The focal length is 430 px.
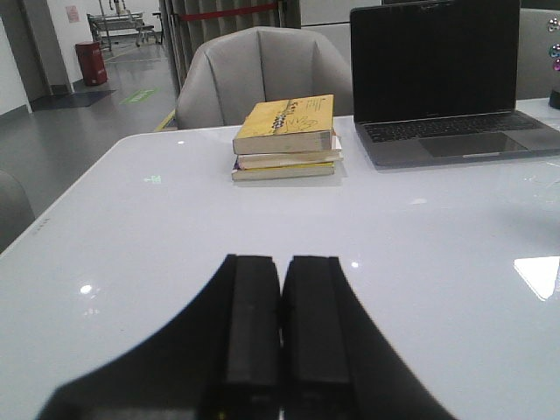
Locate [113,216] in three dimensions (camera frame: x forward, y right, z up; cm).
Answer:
(57.2, -22.2, -3.4)

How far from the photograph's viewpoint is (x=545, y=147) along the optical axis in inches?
24.96

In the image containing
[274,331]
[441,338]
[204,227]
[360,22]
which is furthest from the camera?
[360,22]

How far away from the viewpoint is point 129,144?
85.7 centimetres

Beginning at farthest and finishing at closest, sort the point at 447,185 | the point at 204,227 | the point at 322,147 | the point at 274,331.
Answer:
the point at 322,147 > the point at 447,185 > the point at 204,227 > the point at 274,331

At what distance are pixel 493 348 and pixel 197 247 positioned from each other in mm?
306

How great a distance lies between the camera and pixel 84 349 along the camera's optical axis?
0.35 metres

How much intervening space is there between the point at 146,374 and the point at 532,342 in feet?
1.12

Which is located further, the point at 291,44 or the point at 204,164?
the point at 291,44

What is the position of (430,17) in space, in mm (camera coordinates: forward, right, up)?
(768, 267, 307)

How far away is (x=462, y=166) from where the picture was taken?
61.8 centimetres

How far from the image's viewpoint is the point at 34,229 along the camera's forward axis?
0.56 meters

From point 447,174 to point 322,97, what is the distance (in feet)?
0.93

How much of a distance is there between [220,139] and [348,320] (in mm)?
776

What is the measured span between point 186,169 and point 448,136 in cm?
43.4

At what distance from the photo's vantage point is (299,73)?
3.777 ft

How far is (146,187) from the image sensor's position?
25.68 inches

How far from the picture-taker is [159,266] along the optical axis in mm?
455

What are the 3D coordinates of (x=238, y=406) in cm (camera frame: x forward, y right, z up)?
(7.3, -0.7, -3.6)

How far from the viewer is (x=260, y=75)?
117.3 cm

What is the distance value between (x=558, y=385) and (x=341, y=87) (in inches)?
35.55

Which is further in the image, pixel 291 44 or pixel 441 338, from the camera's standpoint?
pixel 291 44

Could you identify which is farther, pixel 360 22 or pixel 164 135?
pixel 164 135
